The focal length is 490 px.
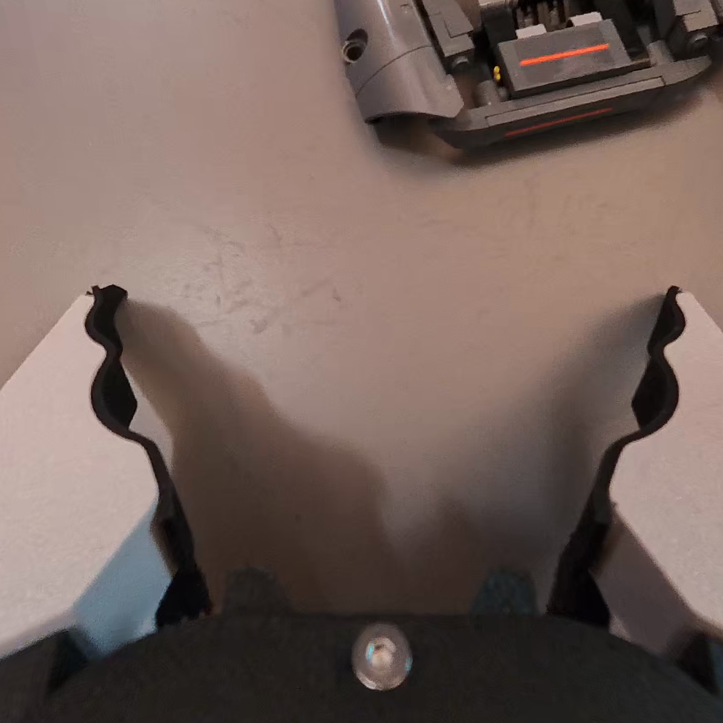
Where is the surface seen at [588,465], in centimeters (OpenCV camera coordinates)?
(6.2, 2.7, 13.4)

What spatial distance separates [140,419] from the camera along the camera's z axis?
14.1 centimetres

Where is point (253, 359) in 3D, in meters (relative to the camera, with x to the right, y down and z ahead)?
(-0.030, -0.002, 0.140)

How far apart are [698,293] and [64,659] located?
0.16 m

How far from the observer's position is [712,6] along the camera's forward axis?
115 millimetres

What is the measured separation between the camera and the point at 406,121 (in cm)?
13.9

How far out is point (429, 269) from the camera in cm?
13.7

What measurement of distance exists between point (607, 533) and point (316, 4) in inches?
6.31

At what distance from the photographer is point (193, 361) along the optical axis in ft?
0.46

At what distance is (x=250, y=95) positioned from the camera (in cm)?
14.1

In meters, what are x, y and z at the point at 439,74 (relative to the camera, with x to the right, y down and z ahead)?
(0.020, -0.074, 0.116)

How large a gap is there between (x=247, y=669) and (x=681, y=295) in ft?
0.39

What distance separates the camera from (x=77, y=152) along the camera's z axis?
0.14m

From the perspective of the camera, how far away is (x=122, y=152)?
143 mm

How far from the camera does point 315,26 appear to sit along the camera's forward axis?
141mm
